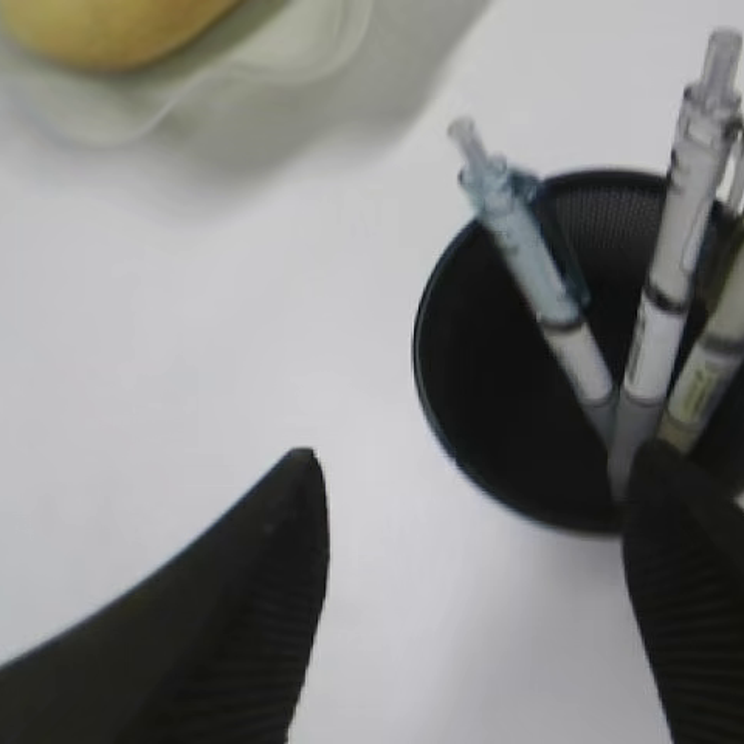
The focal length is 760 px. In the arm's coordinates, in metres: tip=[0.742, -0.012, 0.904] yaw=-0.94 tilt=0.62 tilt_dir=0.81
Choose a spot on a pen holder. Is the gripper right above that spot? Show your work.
Pen holder: pixel (504, 414)
Where the gripper would land: (496, 498)
Error right in the image ≈ -0.004 m
Error up in the image ≈ 0.024 m
Image right, in the arm's axes = (cos(yaw), sin(yaw)) = (cos(-0.94), sin(-0.94)) = (0.590, -0.808)
Image up, in the arm's axes = (-sin(yaw), cos(yaw)) = (0.808, 0.590)
Move = error right × image right + error up × image up = -0.004 × (0.590, -0.808) + 0.024 × (0.808, 0.590) = (0.017, 0.017) m
New position = tip + move = (0.742, -0.012) + (0.017, 0.017) = (0.759, 0.005) m
Distance to move = √(0.017² + 0.017²) = 0.024 m
Lined up (within 0.02 m)? 0.024 ≥ 0.02, so no
